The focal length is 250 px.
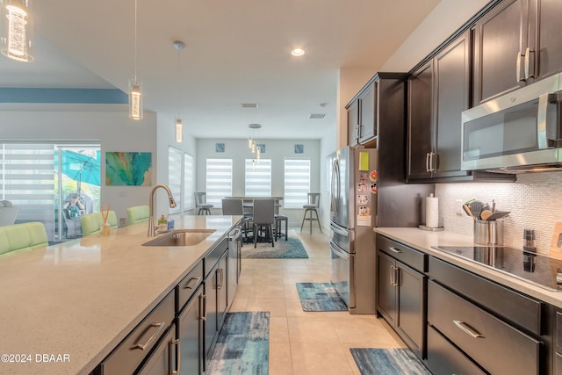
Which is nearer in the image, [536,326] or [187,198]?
[536,326]

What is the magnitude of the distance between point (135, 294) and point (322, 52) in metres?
2.87

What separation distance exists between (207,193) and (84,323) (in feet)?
24.4

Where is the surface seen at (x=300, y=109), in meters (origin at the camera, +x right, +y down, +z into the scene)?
(0.38, -1.50, 4.86)

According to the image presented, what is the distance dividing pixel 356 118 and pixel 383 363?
232cm

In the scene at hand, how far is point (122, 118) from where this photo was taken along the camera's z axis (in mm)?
5020

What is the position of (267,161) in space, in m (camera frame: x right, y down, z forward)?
(-0.42, -0.82, 7.83)

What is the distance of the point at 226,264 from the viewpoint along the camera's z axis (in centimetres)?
224

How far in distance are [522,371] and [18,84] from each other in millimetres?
7335

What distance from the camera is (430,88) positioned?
211 centimetres

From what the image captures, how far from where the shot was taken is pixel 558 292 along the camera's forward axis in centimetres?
95

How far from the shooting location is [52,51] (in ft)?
11.4

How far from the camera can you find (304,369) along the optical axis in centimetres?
174

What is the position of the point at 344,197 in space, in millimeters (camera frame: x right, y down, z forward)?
(655, 99, 2602)

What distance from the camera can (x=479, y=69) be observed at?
63.6 inches

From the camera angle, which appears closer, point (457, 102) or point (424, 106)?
point (457, 102)

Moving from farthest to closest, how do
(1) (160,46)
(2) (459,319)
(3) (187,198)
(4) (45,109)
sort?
1. (3) (187,198)
2. (4) (45,109)
3. (1) (160,46)
4. (2) (459,319)

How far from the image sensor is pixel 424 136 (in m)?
2.18

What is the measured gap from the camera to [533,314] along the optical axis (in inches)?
39.5

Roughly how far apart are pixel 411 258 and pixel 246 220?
4101 mm

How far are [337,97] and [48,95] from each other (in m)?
5.37

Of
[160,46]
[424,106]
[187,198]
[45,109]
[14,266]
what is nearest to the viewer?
[14,266]
